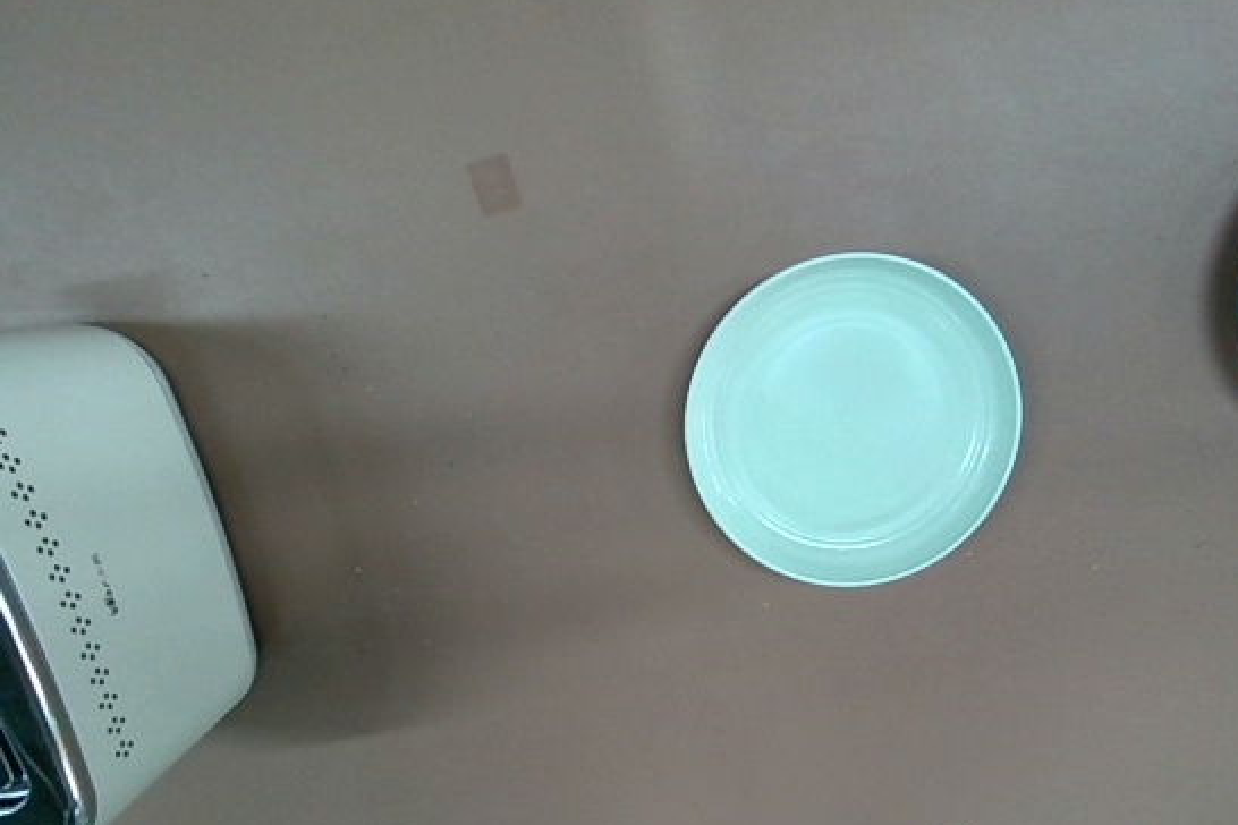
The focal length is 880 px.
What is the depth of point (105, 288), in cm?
50.4
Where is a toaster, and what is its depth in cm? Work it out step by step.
Pixel: (128, 649)
Edge pixels: (128, 341), (128, 803)
Size in pixels = 803 - 341 = 462 px
Real size ≈ 24.8 cm
Depth = focal length × real size / size in pixels = 880 × 24.8 / 462 = 47.2 cm
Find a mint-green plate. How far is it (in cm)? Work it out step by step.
Pixel: (853, 404)
Edge pixels: (685, 420), (1021, 420)
Size in pixels = 1021 - 685 = 336 px
Real size ≈ 20.1 cm
Depth = focal length × real size / size in pixels = 880 × 20.1 / 336 = 52.6 cm
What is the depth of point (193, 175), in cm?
48.8
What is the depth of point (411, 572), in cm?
56.0
